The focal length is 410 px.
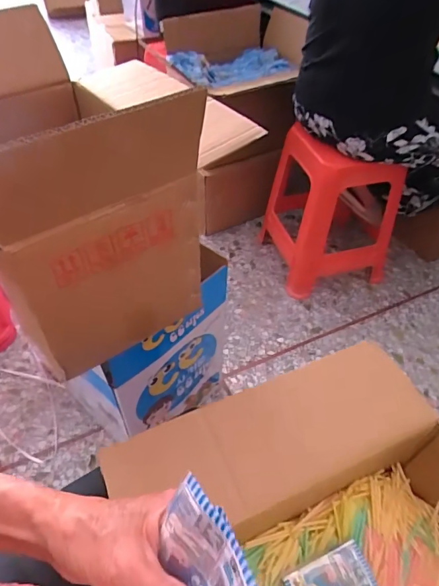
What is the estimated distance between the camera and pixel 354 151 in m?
1.103

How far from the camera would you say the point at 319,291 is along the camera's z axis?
1485 mm

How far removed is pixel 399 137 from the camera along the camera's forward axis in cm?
104.4

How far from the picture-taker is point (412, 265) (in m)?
1.598

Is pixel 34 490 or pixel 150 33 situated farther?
pixel 150 33

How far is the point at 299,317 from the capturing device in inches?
54.84

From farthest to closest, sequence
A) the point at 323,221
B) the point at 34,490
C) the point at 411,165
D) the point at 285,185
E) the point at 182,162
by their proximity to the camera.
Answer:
the point at 285,185 → the point at 323,221 → the point at 411,165 → the point at 182,162 → the point at 34,490

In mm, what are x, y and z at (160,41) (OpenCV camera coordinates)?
(-233, -997, 1643)

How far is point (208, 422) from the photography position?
0.496 metres

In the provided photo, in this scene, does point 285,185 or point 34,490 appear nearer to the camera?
point 34,490

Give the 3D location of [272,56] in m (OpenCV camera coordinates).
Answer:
(0.188, -0.846, 1.479)

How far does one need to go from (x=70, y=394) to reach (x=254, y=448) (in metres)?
0.853

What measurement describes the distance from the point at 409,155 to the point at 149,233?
0.860 meters

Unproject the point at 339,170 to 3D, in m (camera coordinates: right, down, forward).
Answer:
(0.335, -0.343, 1.155)

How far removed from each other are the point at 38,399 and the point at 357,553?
92.6 centimetres

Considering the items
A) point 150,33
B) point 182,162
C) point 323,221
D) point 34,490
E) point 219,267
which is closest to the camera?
point 34,490

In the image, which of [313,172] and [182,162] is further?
[313,172]

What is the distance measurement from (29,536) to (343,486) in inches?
17.39

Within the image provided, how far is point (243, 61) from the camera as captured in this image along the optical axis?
58.62 inches

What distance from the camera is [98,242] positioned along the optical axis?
0.510 m

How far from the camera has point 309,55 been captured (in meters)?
1.098

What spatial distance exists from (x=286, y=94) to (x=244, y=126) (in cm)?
75.9

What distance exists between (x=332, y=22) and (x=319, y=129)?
25.0cm
